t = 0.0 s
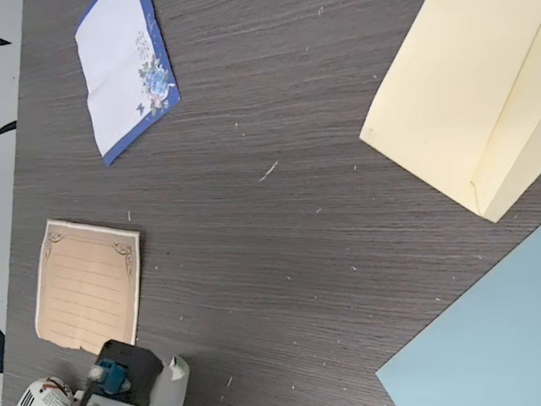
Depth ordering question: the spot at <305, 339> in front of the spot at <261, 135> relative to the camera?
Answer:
yes
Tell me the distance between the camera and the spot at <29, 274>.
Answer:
25.2 in
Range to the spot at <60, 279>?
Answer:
23.3 in
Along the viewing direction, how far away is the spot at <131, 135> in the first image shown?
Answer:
20.9 in
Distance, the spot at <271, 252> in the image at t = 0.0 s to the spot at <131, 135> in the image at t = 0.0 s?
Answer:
8.4 in
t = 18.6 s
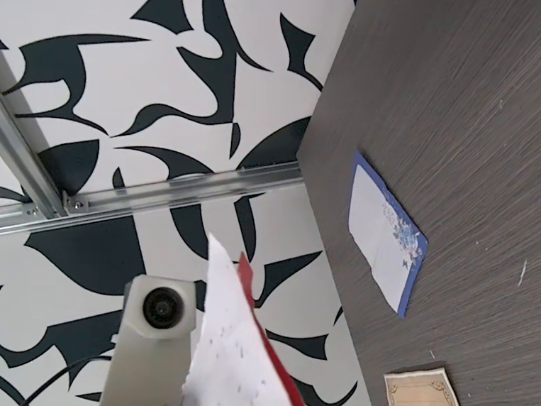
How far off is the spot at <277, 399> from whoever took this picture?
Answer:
4.9 in
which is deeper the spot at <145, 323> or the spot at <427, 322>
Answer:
the spot at <427, 322>
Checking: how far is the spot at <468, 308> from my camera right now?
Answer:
16.7 in
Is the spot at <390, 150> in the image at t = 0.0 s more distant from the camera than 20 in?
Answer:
no
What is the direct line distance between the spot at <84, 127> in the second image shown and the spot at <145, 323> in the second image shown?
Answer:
18.9 in
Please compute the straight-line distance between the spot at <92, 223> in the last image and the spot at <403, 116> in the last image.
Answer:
21.4 in
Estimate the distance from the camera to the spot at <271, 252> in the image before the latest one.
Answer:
15.8 in
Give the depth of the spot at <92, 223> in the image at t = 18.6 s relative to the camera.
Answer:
32.4 in
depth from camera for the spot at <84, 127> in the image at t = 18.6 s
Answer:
27.0 in
